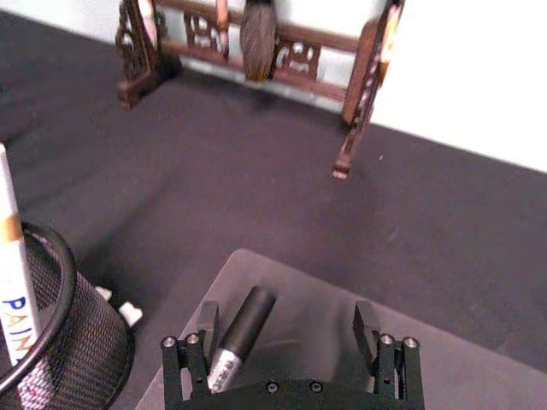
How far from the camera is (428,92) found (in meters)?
0.33

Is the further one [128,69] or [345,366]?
[128,69]

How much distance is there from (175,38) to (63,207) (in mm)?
253

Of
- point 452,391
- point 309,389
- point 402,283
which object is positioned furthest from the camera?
point 402,283

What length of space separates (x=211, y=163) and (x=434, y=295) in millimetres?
222

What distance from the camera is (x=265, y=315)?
0.22 metres

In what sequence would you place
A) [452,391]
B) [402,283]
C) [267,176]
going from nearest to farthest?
[452,391] < [402,283] < [267,176]

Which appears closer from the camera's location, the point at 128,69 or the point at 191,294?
the point at 191,294

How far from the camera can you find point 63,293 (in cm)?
13.5

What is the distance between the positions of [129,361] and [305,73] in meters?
0.27

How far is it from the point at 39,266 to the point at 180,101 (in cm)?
27.0

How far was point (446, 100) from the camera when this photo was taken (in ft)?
1.06

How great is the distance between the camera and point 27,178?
30.6 centimetres

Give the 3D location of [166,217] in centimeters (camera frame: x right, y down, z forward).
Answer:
(-8.8, 1.0, 28.1)

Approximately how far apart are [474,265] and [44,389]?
28.0 centimetres

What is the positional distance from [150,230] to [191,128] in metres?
0.14

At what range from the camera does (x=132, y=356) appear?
20.6cm

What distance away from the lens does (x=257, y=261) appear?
0.25 m

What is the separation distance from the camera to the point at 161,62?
39.0cm

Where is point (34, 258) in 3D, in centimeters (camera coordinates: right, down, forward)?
(-11.9, 2.7, 16.7)

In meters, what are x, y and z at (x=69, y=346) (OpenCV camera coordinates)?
(-0.089, 0.062, 0.147)

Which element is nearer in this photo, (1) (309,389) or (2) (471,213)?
(1) (309,389)

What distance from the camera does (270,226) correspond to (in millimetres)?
278
